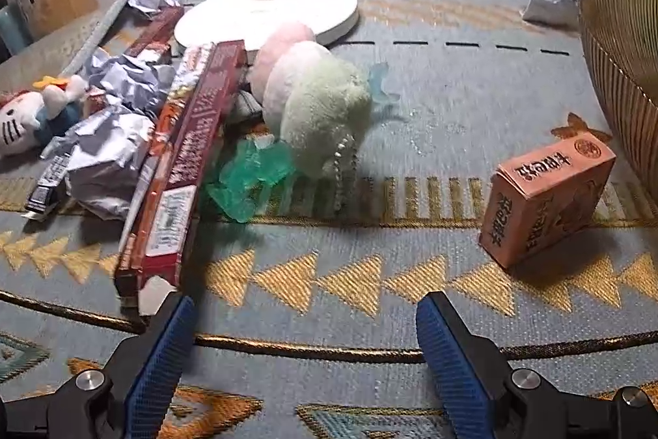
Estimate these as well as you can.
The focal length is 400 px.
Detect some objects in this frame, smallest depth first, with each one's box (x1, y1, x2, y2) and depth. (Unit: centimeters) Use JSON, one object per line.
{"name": "small orange box", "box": [479, 133, 616, 268], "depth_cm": 12.0}
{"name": "long dark red box", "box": [117, 41, 245, 290], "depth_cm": 13.5}
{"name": "crumpled white paper", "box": [60, 105, 154, 220], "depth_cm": 17.3}
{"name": "green translucent plastic toy", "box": [206, 138, 296, 223], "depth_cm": 18.0}
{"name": "crumpled white paper", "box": [84, 48, 174, 119], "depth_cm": 20.7}

